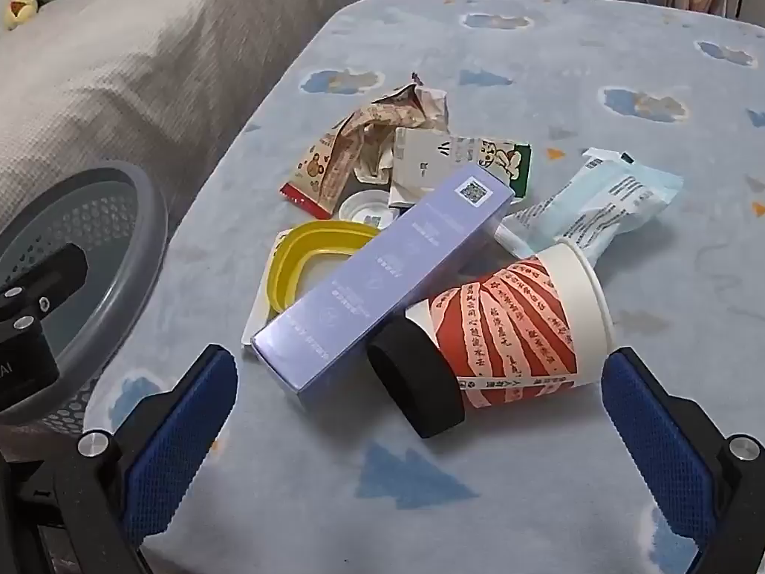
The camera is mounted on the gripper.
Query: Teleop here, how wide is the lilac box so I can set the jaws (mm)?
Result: 33 millimeters
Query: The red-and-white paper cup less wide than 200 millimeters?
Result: Yes
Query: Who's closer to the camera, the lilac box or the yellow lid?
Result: The lilac box
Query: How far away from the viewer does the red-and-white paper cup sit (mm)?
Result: 175 millimeters
